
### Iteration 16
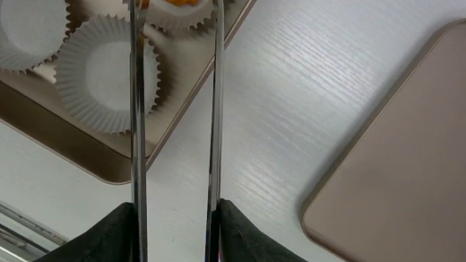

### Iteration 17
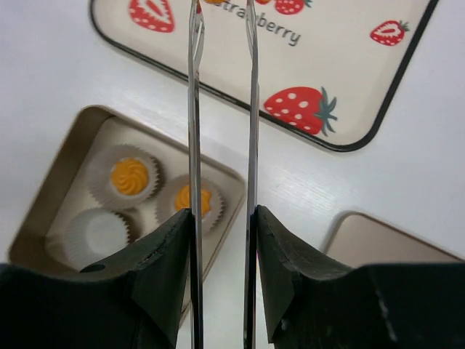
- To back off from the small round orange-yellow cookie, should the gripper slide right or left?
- Right.
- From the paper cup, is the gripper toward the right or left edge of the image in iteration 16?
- Right.
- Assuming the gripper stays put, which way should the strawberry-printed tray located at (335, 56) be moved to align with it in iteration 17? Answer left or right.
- Left.
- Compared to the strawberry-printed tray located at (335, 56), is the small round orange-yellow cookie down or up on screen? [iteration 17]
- Down.
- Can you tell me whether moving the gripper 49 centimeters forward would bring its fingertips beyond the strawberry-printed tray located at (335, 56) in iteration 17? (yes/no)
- Yes.
